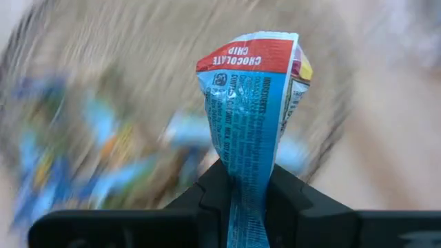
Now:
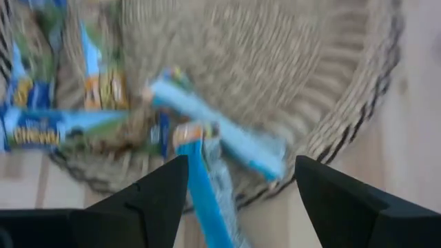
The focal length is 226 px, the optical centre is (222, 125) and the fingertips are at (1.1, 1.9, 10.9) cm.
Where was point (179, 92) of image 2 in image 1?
[194, 126]
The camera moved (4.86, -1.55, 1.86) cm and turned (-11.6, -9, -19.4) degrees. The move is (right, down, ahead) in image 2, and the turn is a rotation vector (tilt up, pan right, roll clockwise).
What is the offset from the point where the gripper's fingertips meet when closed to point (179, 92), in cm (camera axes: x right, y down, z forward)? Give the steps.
Match in image 1: (194, 126)
Lens distortion: small
Without the rotation = (194, 126) rotated by (11.6, 9, 19.4) degrees = (238, 77)
Disparity in x = 238 - 179 = 59 px
Pixels from centre = 238 - 222 = 16 px
Depth = (focal length · move right - pixels from centre · move ahead) / disparity = (226 · 4.86 - 16 · 1.86) / 59 = (1098.36 - 29.76) / 59 = 1068.6 / 59 = 18.1 cm
Right of the camera = (x - centre x) · depth / focal length = (179 - 222) · 18.1 / 226 = -3.4 cm
Down from the camera = (y - centre y) · depth / focal length = (92 - 125) · 18.1 / 226 = -2.6 cm
Offset = (right, down, depth) - fingertips = (-3.4, -2.6, 18.1) - (1.1, 1.9, 10.9) = (-4.5, -4.5, 7.2) cm
Would the fingertips close on that exact spot? no
